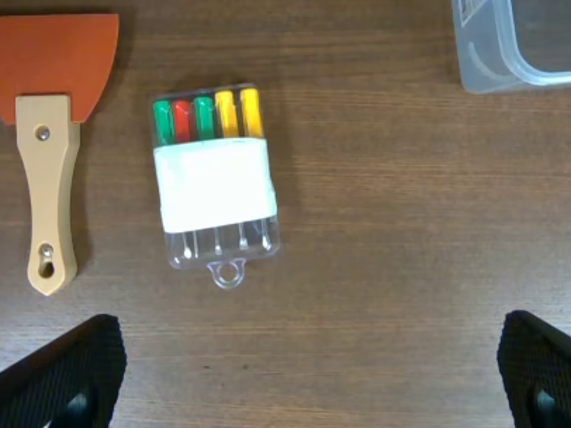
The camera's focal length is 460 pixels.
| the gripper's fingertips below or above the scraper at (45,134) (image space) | below |
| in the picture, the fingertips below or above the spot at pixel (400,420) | above |
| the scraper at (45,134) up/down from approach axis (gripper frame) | 3 centimetres down |
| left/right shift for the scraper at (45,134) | 17 centimetres to the left |
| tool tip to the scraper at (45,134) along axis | 20 centimetres |
